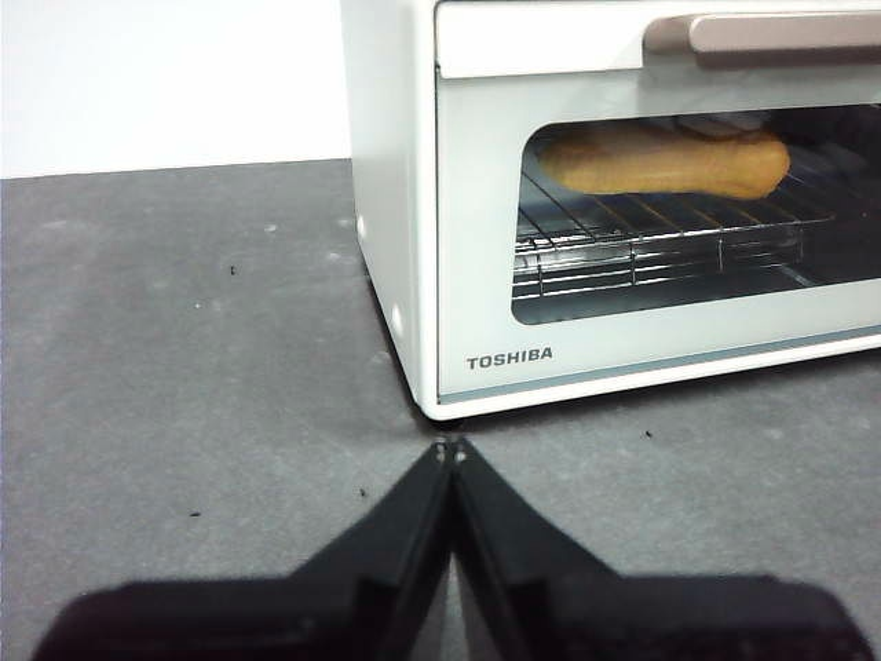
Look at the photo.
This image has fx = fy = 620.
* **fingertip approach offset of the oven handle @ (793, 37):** 14 centimetres
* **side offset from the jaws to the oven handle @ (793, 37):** right: 12 centimetres
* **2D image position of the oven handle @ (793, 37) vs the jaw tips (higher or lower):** higher
